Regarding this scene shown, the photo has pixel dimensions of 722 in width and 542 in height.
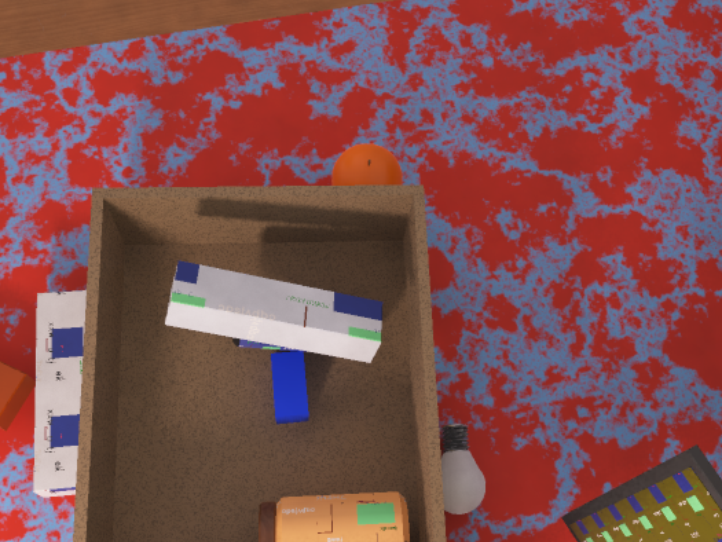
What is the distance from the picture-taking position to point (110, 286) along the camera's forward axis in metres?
0.984

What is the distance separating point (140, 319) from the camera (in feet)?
3.416

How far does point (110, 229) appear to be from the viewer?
3.247 ft

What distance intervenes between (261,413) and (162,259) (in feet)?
0.614

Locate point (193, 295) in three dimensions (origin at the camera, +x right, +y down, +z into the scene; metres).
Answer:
(-0.142, 0.020, 0.904)

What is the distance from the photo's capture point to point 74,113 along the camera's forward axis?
3.663 ft

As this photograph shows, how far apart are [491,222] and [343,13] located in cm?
29.6

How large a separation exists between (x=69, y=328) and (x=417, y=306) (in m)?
0.326

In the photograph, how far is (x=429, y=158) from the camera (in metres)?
1.118

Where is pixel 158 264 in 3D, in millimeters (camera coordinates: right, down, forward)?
(-201, -6, 1061)

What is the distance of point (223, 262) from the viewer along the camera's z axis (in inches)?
41.93

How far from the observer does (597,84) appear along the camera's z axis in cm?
115.9

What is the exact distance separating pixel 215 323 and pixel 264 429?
14.4cm

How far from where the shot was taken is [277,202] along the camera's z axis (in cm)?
97.9

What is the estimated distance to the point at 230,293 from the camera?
91.6cm

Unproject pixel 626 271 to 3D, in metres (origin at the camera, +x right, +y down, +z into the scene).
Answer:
(0.280, 0.001, 1.084)
